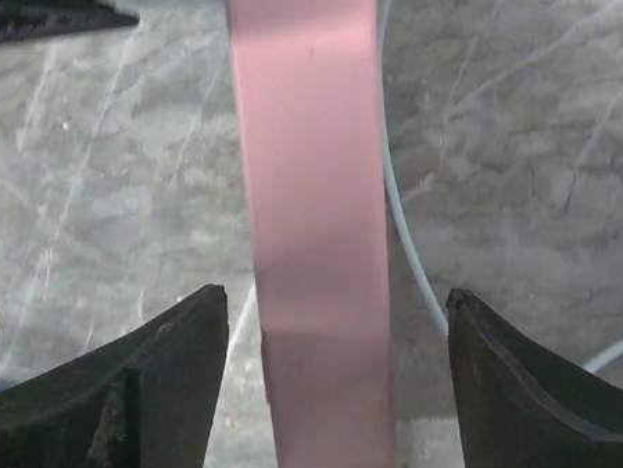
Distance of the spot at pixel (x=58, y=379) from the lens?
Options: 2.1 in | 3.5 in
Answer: 3.5 in
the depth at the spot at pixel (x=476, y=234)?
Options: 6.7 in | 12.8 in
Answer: 6.7 in
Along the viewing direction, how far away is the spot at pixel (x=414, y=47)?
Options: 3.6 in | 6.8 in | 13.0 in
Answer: 6.8 in
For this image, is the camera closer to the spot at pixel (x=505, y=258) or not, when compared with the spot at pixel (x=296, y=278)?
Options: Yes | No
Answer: No
